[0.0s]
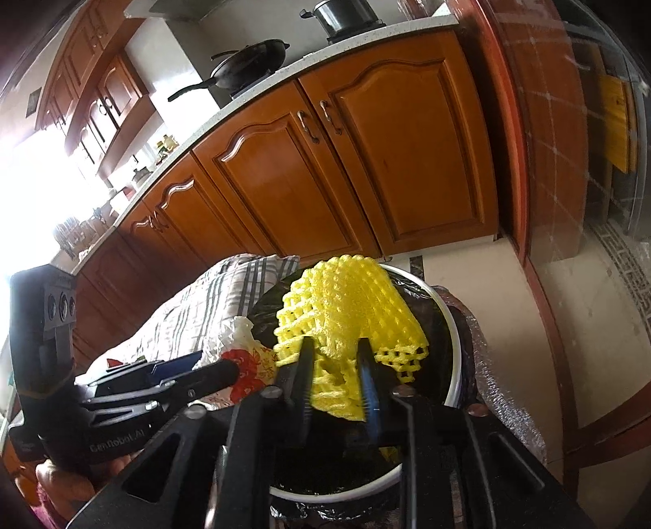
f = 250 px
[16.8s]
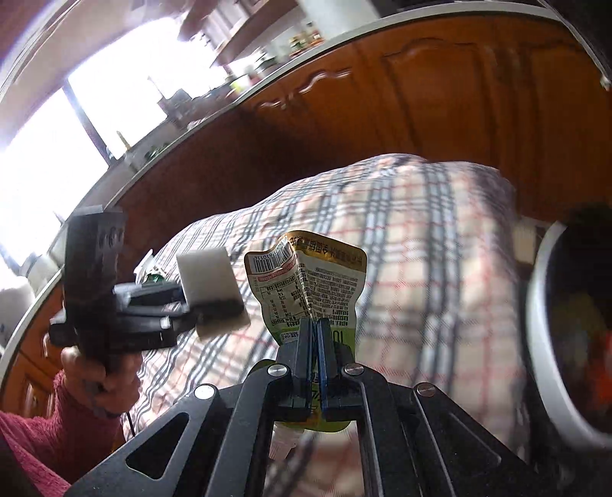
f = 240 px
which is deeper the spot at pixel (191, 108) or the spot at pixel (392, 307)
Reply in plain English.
My answer is the spot at pixel (191, 108).
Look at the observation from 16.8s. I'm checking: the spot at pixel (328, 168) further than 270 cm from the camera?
no
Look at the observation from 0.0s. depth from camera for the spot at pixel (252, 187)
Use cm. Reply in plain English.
It's 79.5 cm away.
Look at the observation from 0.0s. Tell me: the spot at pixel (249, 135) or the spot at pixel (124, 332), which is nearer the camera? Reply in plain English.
The spot at pixel (249, 135), it seems.
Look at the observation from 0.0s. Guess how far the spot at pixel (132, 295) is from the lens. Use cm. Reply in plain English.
114.0 cm, roughly.
